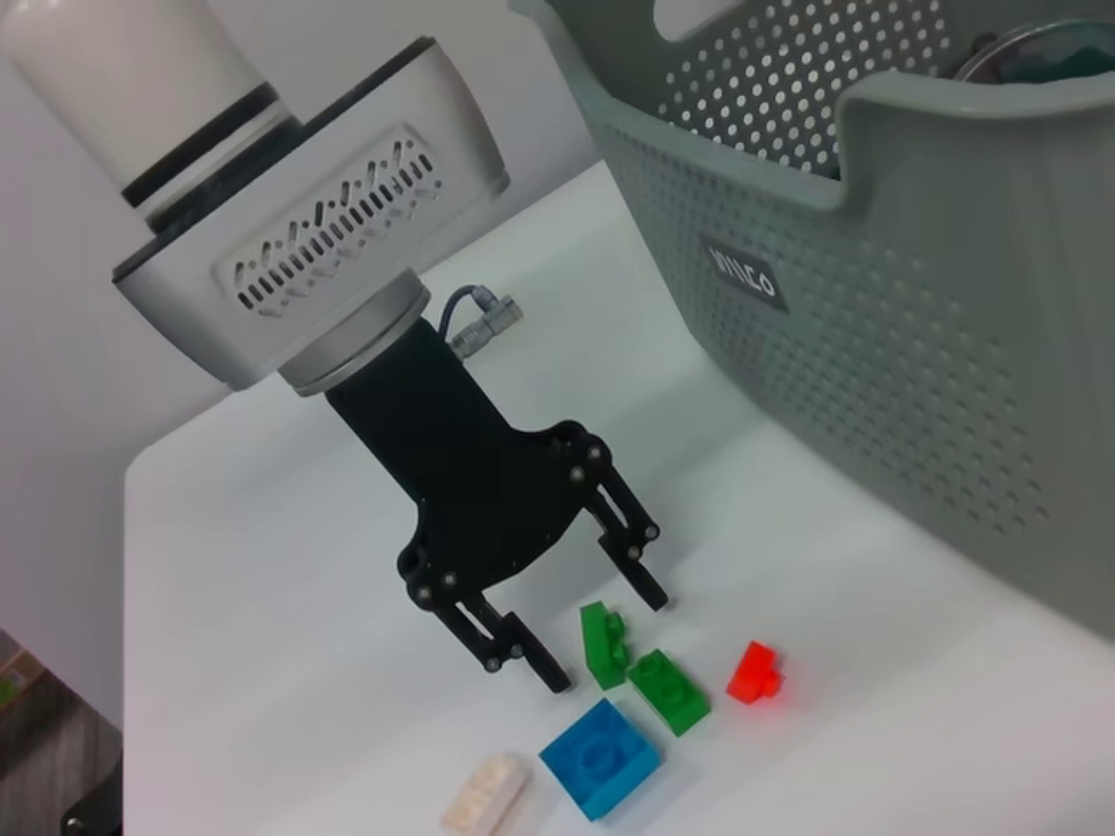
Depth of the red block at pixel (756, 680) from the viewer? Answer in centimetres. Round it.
Approx. 36 cm.
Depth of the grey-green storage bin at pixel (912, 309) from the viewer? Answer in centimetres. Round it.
Approx. 29 cm.
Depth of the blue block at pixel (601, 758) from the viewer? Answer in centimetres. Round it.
Approx. 37 cm.
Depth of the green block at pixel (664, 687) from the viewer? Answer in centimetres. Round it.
Approx. 38 cm.
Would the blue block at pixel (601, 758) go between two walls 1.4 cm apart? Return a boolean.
False
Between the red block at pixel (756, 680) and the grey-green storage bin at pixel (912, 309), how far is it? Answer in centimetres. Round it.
Approx. 14 cm.
